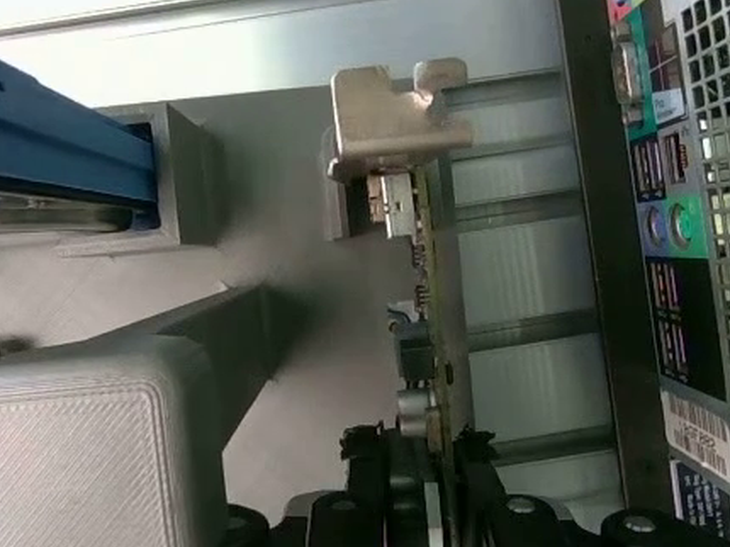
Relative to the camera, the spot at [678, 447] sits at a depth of 7.9 in.
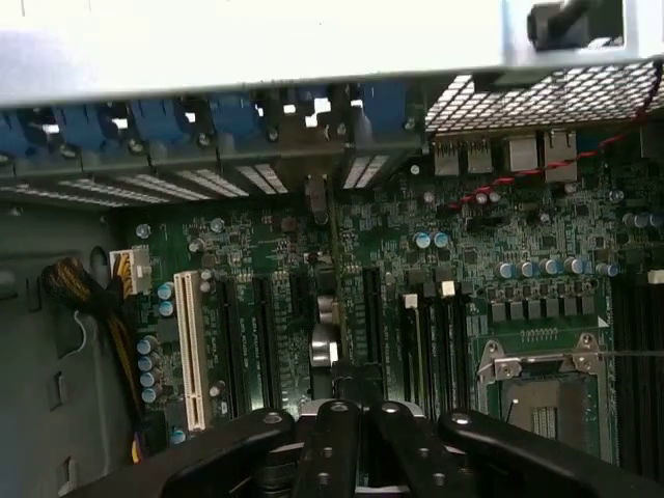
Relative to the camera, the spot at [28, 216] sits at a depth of 6.4 in.
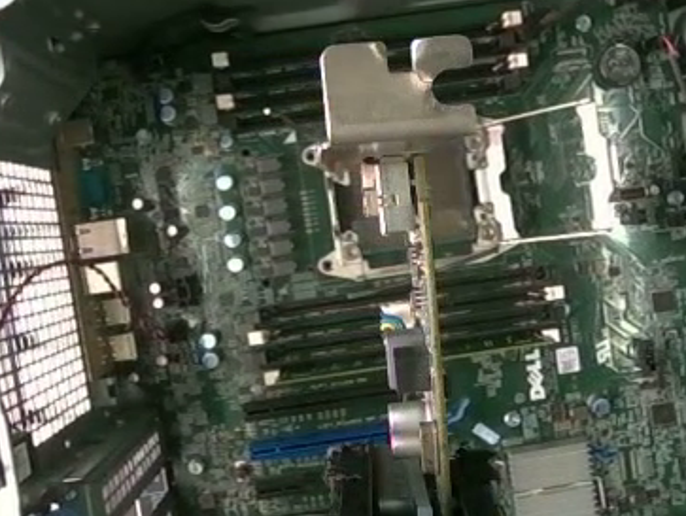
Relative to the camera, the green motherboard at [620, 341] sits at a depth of 14.9 in.
